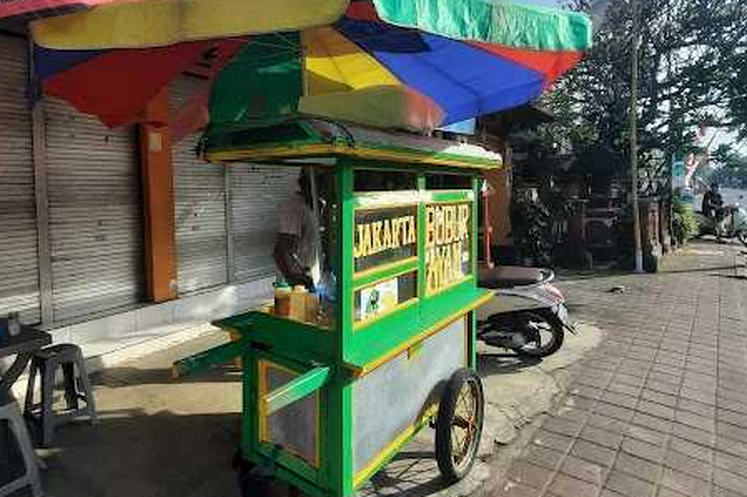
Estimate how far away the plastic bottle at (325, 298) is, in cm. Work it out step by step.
Endpoints: (329, 270), (329, 325)
Actual size ~ 31.9 cm
Apparent size = 325 - 270 = 55 px
Focal length ~ 500 px
Distance = focal length * actual size / apparent size = 500 * 31.9 / 55 = 290.0 cm
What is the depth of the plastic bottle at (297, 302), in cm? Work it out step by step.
Endpoints: (298, 285), (298, 321)
Actual size ~ 19.9 cm
Apparent size = 321 - 285 = 36 px
Distance = focal length * actual size / apparent size = 500 * 19.9 / 36 = 276.4 cm
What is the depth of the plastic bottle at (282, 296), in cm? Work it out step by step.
Endpoints: (284, 281), (280, 316)
Actual size ~ 19.7 cm
Apparent size = sqrt((284 - 280)**2 + (316 - 281)**2) = 35 px
Distance = focal length * actual size / apparent size = 500 * 19.7 / 35 = 281.4 cm
